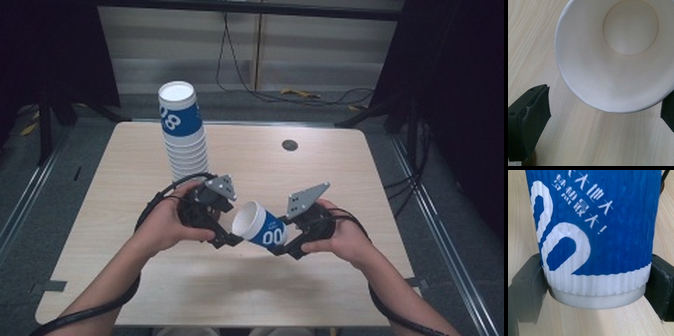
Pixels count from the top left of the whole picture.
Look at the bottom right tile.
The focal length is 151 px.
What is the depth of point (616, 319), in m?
0.17
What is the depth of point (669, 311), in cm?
7.3
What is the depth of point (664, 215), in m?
0.24
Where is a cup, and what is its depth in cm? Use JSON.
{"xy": [596, 232], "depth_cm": 5.8}
